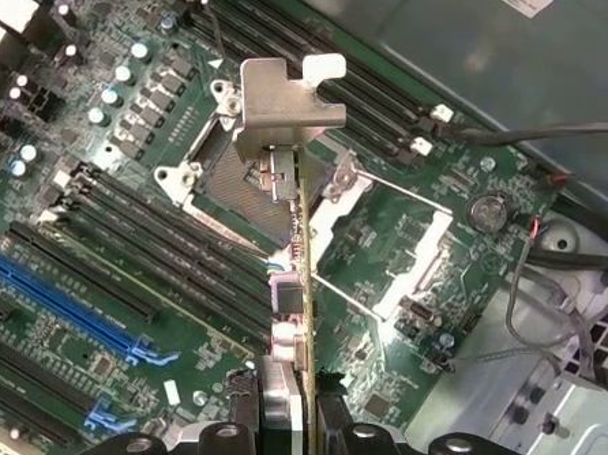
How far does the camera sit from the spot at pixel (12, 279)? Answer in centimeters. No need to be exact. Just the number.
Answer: 27
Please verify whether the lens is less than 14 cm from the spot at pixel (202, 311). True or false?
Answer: False.
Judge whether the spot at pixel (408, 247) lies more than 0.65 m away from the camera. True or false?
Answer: False.
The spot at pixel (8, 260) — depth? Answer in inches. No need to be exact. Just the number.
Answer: 11
